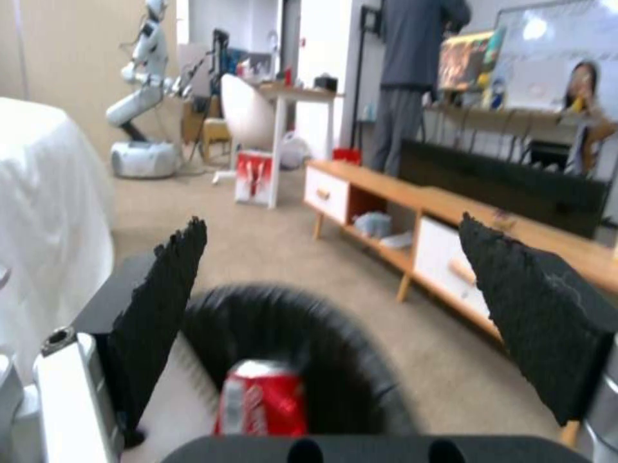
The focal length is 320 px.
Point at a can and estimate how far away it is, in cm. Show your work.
Position in the image: (261, 405)
Edges: (221, 396), (303, 399)
Size in the image = √((303 − 221)² + (399 − 396)²) = 82 px
Actual size ≈ 6.1 cm
Distance = focal length × actual size / size in the image = 320 × 6.1 / 82 = 23.8 cm
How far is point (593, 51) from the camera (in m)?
3.203
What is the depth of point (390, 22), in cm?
232.5
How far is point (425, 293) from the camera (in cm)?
155.6
